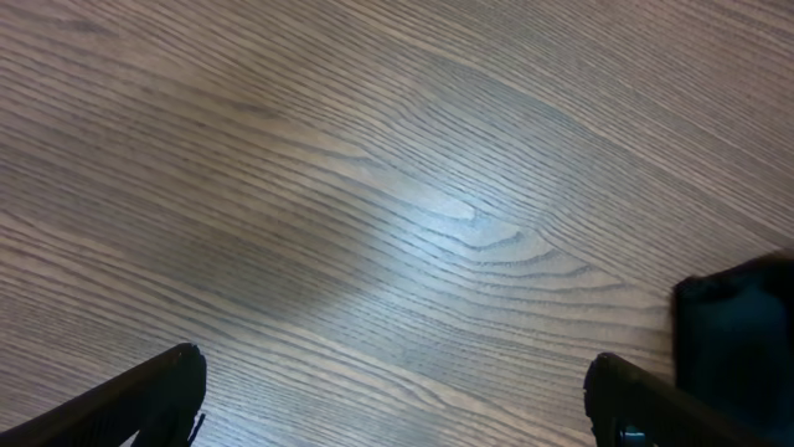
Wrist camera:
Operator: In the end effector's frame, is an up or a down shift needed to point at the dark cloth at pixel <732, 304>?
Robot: down
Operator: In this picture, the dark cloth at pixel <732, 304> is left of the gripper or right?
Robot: right
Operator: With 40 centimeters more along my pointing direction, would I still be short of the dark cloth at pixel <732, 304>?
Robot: no
